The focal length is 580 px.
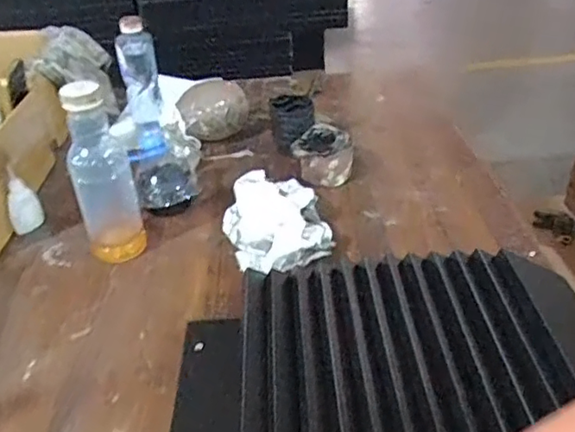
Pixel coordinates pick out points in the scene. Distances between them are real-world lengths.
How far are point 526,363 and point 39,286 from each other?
1.639ft

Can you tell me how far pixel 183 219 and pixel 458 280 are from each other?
1.195ft

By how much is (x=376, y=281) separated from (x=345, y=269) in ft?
0.116

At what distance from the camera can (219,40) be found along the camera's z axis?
1567mm

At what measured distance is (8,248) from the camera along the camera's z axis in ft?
2.338

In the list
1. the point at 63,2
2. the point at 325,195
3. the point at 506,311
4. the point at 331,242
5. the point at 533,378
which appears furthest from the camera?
the point at 63,2

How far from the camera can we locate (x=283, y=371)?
48.1 cm

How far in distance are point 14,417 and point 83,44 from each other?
0.680m

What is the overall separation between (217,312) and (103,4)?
106.5 centimetres

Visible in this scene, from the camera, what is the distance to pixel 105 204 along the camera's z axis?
0.645 m

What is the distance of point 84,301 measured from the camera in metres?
0.627

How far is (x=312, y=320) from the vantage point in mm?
520

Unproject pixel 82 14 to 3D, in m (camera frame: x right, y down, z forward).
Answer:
(-0.497, -0.489, 1.412)

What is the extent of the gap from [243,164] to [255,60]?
830 mm

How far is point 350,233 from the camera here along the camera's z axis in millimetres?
697

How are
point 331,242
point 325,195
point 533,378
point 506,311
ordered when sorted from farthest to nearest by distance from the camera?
point 325,195, point 331,242, point 506,311, point 533,378

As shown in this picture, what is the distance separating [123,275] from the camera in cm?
65.9

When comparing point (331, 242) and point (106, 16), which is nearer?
point (331, 242)

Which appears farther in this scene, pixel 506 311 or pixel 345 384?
pixel 506 311

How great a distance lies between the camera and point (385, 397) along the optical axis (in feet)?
1.495

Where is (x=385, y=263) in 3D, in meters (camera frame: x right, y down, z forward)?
(0.097, 0.047, 0.579)

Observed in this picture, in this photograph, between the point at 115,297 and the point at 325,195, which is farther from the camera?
the point at 325,195

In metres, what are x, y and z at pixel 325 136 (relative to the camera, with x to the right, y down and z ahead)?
(0.054, -0.112, 0.817)
